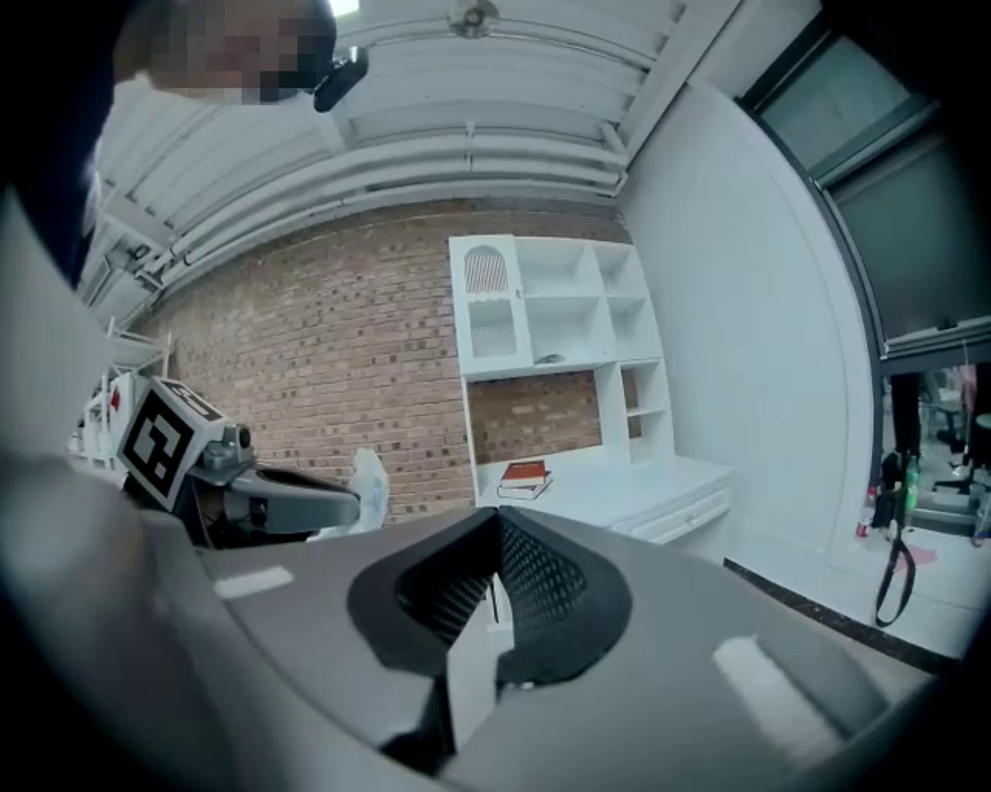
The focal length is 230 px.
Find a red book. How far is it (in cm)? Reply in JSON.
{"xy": [521, 474], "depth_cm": 91.0}
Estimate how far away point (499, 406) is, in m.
1.228
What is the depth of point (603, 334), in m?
1.059
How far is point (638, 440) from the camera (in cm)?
122.9
